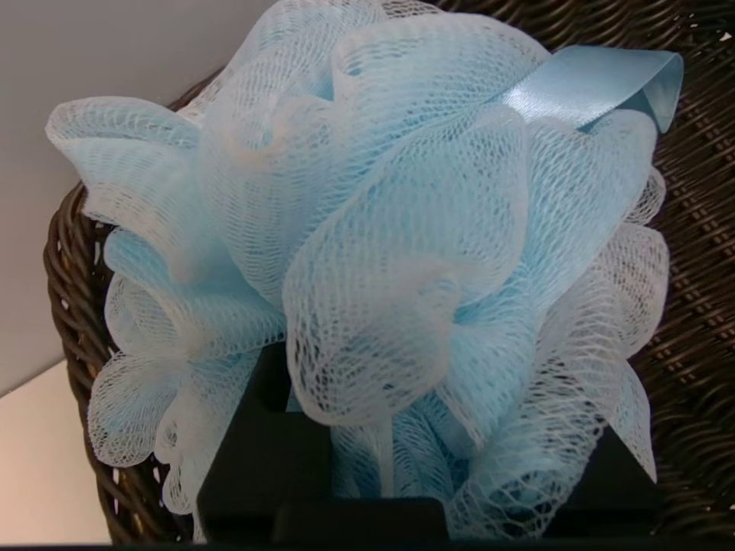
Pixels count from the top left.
I'd like the distance from the camera to the pouf seen at <400, 229>. I need it in centimeters. No need to be exact. Answer in a sentence.
Answer:
The camera sees the pouf seen at <400, 229> at a depth of 10 cm.
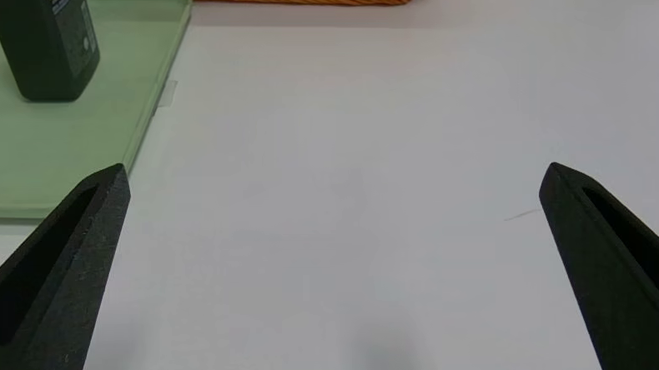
I'd like the distance from the camera to the bottle seen at <36, 10>. I need it in centimeters. No need to be exact. Answer in a sentence.
Answer:
The camera sees the bottle seen at <36, 10> at a depth of 28 cm.
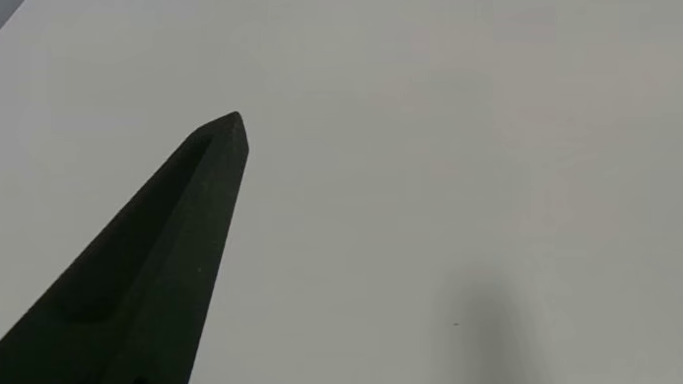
I'd like the distance from the camera to point <257, 191>. I need it in centimeters. No need to be exact. Answer in a sentence.
Answer:
The camera sees point <257, 191> at a depth of 24 cm.
